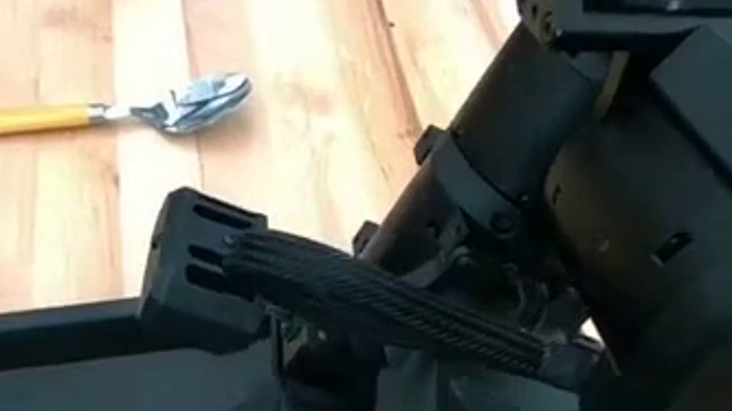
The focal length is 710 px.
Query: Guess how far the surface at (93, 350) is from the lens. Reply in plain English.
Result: The distance between the lens and the surface at (93, 350) is 13.1 inches.
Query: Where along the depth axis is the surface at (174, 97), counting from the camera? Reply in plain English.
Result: The surface at (174, 97) has a depth from the camera of 16.9 inches.
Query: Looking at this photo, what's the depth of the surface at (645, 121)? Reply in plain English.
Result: The distance between the lens and the surface at (645, 121) is 5.6 inches.
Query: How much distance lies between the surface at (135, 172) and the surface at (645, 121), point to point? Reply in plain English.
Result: The surface at (135, 172) and the surface at (645, 121) sit about 12.8 inches from each other.
